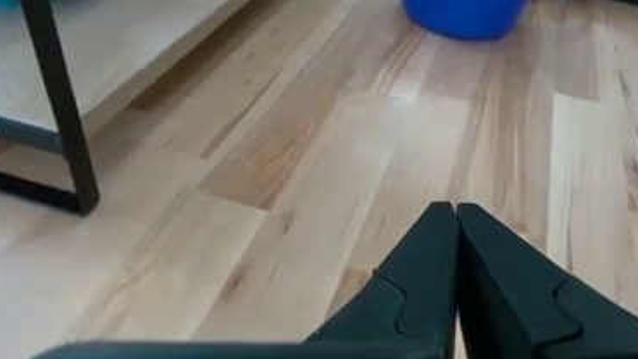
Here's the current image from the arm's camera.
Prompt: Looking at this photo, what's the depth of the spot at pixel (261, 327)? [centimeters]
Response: 23.0 cm

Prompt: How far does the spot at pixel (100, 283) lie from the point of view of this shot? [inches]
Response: 9.6 in

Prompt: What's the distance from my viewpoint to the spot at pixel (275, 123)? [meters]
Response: 0.327 m

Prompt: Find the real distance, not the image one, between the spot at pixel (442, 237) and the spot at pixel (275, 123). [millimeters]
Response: 248 mm

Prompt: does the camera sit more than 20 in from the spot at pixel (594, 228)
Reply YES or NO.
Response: NO

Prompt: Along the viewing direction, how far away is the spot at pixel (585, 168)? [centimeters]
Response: 30.9 cm

